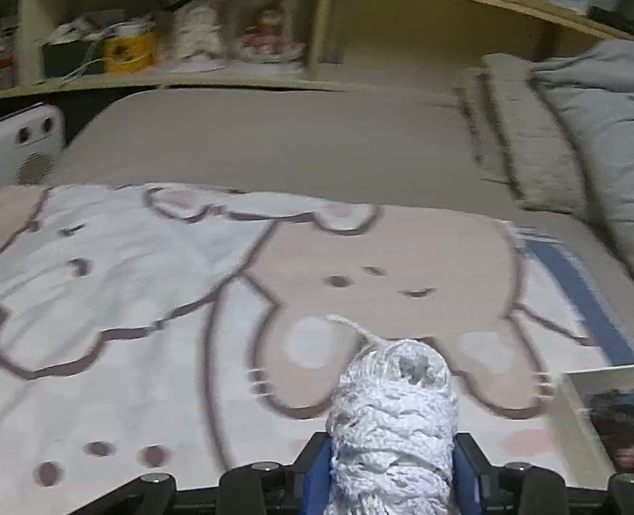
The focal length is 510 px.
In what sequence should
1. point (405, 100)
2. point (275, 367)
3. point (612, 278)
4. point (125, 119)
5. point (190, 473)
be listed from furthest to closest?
point (405, 100)
point (125, 119)
point (612, 278)
point (275, 367)
point (190, 473)

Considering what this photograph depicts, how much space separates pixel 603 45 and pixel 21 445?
1015 mm

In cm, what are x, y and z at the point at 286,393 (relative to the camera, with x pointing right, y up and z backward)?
(-2.6, -10.8, -39.4)

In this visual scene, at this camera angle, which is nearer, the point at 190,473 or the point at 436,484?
the point at 436,484

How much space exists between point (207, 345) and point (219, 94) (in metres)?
0.748

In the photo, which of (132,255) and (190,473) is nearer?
(190,473)

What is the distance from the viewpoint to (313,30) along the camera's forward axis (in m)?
1.042

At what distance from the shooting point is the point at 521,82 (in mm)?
897

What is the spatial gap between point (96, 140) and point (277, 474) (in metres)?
0.846

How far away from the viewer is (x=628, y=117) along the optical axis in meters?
0.717

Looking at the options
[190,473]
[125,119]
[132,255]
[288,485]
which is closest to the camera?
[288,485]

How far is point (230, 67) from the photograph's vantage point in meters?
1.135

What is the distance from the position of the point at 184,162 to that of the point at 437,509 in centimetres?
71.3

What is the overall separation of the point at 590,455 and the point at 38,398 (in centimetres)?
43.4

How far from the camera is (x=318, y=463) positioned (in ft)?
0.386

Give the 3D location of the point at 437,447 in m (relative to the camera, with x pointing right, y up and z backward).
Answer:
(0.032, -0.051, -0.125)

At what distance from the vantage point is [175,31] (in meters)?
1.078

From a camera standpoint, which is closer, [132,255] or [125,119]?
[132,255]

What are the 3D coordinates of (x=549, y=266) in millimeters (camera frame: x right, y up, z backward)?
(293, -6, -593)

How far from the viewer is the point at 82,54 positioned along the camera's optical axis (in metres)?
1.072

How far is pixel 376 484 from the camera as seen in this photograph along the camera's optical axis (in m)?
0.118

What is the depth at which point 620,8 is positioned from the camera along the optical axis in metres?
1.238

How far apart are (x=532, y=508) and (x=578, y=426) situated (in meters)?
0.320
